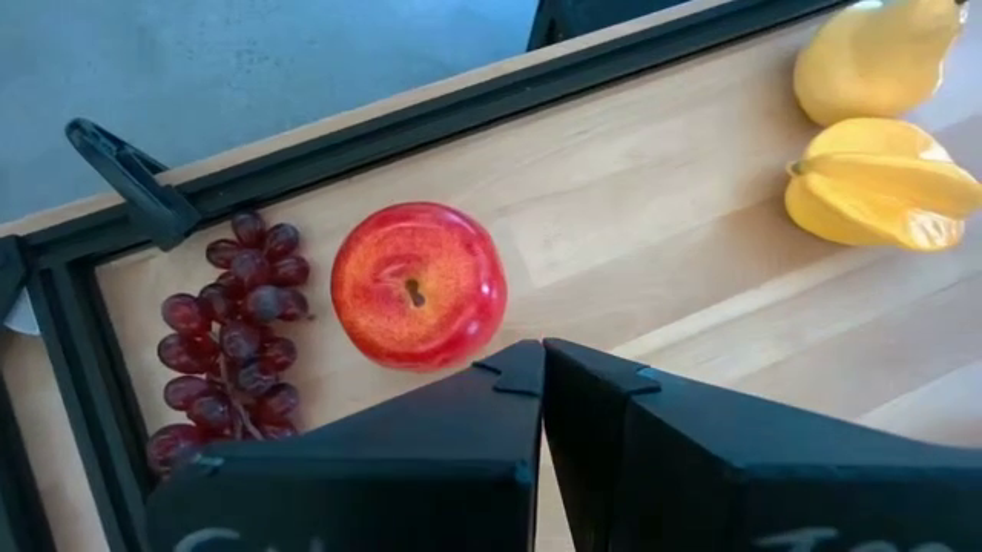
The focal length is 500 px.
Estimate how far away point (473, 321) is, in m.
0.223
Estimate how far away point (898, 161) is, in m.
0.252
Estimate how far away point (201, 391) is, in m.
0.222
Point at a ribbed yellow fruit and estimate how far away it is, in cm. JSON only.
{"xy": [881, 192], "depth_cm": 25.9}
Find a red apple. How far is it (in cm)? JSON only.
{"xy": [418, 275], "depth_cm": 21.2}
